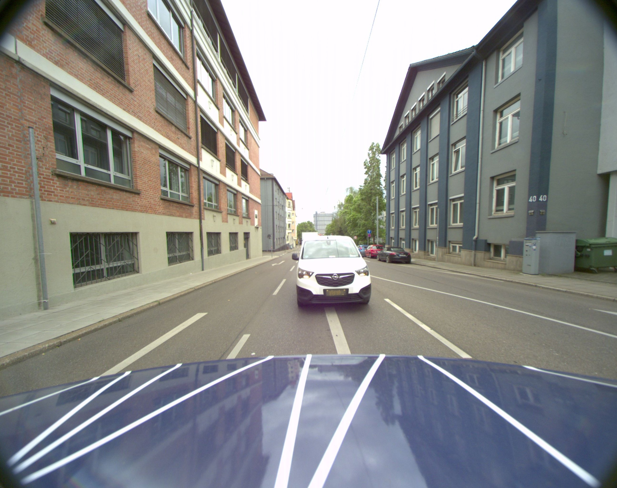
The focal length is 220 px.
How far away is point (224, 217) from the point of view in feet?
54.3

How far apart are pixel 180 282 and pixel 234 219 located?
31.4 feet

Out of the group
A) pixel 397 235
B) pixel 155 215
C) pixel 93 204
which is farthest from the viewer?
pixel 397 235

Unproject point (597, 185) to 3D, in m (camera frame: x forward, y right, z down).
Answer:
(9.86, 13.11, -2.76)

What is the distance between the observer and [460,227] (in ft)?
49.5

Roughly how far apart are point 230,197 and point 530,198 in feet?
67.4

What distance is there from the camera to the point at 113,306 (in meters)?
6.05

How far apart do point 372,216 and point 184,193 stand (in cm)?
3253

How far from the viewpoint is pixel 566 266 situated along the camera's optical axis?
369 inches

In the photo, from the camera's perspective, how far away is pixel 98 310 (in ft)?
18.7

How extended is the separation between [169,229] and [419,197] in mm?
20472

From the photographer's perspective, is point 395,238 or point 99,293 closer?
point 99,293

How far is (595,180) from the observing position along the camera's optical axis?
980cm

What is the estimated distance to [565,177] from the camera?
982 centimetres

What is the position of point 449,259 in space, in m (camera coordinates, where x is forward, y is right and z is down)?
(16.02, 10.36, 0.93)

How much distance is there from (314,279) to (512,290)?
8.05m

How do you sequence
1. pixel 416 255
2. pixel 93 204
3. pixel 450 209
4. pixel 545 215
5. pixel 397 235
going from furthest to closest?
1. pixel 397 235
2. pixel 416 255
3. pixel 450 209
4. pixel 545 215
5. pixel 93 204

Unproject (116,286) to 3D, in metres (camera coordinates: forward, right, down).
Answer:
(7.23, -6.43, 1.34)

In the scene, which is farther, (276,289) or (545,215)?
(545,215)

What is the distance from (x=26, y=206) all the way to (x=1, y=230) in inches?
28.2

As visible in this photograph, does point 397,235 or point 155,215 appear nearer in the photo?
point 155,215

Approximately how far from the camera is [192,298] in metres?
7.36

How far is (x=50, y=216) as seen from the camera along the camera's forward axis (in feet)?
17.8
